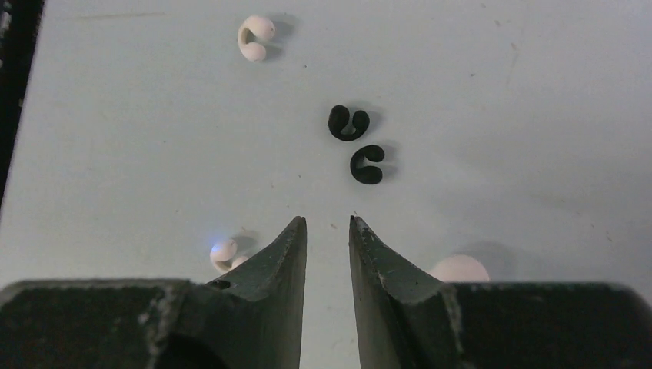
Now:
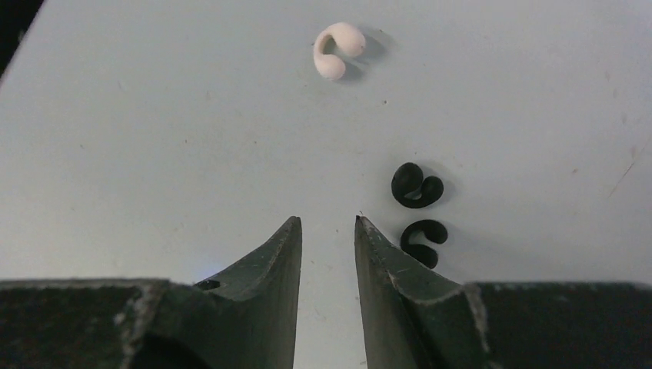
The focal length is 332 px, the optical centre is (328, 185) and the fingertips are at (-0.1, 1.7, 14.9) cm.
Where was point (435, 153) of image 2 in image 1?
[356, 94]
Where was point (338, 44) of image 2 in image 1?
[254, 33]
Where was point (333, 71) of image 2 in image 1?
[257, 54]
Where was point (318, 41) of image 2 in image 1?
[239, 35]
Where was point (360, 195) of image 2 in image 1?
[308, 144]
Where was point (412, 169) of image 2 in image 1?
[339, 110]
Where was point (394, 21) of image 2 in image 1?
[292, 3]
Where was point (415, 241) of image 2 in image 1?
[361, 165]
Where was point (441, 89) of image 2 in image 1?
[344, 43]
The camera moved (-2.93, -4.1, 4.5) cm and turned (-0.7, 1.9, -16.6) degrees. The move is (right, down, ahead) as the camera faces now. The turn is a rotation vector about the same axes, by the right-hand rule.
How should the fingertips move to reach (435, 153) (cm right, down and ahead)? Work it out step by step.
In image 1: (356, 94)
Lens distortion: small
Corrected for the turn = (356, 94) rotated by (0.7, -1.9, 16.6) degrees = (371, 100)
Shift in x = 371 - 435 = -64 px
Pixels from centre = 371 - 328 = 43 px
Depth = (focal length * move right - pixels from centre * move ahead) / shift = (332 * (-2.93) - 43 * 4.5) / (-64) = (-972.76 - 193.5) / (-64) = -1166.26 / (-64) = 18.2 cm
Right of the camera = (x - centre x) * depth / focal length = (435 - 328) * 18.2 / 332 = 5.9 cm
Down from the camera = (y - centre y) * depth / focal length = (153 - 185) * 18.2 / 332 = -1.8 cm
From the fingertips = (right, down, depth) - fingertips = (5.9, -1.8, 18.2) - (-0.1, 1.7, 14.9) = (6.0, -3.5, 3.3) cm
Would closing now pinch that exact spot? no
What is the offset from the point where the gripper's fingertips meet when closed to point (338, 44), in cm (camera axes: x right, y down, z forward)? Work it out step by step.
In image 1: (254, 33)
Lens distortion: small
Corrected for the turn = (254, 33) rotated by (0.7, -1.9, 16.6) degrees = (290, 11)
Shift in x = 290 - 338 = -48 px
Pixels from centre = 290 - 328 = -38 px
Depth = (focal length * move right - pixels from centre * move ahead) / shift = (332 * (-2.93) - (-38) * 4.5) / (-48) = (-972.76 - (-171)) / (-48) = -801.76 / (-48) = 16.7 cm
Right of the camera = (x - centre x) * depth / focal length = (338 - 328) * 16.7 / 332 = 0.5 cm
Down from the camera = (y - centre y) * depth / focal length = (44 - 185) * 16.7 / 332 = -7.1 cm
From the fingertips = (right, down, depth) - fingertips = (0.5, -7.1, 16.7) - (-0.1, 1.7, 14.9) = (0.6, -8.8, 1.8) cm
Would closing now pinch that exact spot? no
